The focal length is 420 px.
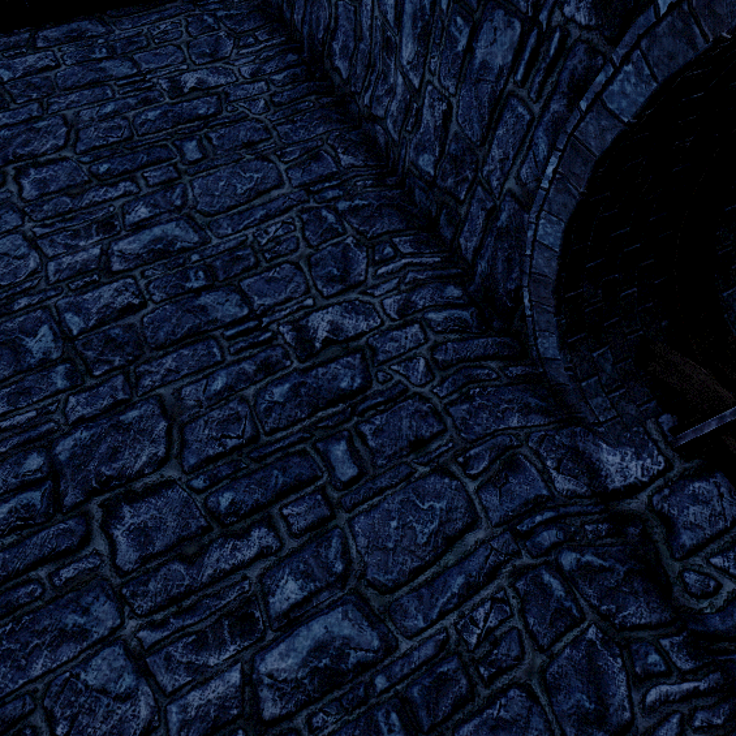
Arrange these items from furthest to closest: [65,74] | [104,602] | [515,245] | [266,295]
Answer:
[65,74] > [266,295] > [515,245] > [104,602]

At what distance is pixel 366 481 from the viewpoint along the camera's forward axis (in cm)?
300

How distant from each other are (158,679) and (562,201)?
3726 mm

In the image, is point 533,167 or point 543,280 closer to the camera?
point 533,167

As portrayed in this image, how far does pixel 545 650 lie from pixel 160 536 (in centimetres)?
258

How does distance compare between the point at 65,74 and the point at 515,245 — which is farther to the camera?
the point at 65,74

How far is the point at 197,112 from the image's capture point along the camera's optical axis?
442 centimetres

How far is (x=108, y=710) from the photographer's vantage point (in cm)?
234

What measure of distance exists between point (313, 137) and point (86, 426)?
3.54 metres

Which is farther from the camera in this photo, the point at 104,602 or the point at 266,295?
the point at 266,295

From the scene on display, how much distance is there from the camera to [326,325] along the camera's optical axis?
350 cm

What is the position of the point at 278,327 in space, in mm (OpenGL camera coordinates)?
(-754, 337, -3448)

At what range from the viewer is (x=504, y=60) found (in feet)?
8.51

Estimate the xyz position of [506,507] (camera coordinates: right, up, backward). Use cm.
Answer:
(98, -99, -302)

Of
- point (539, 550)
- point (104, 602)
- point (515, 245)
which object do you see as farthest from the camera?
point (515, 245)

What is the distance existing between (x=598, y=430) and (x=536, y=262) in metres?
1.29

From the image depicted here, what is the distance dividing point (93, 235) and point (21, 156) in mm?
1335

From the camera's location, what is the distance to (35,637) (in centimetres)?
244

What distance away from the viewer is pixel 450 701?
252 cm

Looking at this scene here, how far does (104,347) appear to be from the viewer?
3.24 metres

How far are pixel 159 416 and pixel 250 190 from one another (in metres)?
2.35

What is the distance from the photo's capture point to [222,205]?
393cm

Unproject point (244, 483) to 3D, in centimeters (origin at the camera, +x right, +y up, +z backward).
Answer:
(-88, -82, -292)
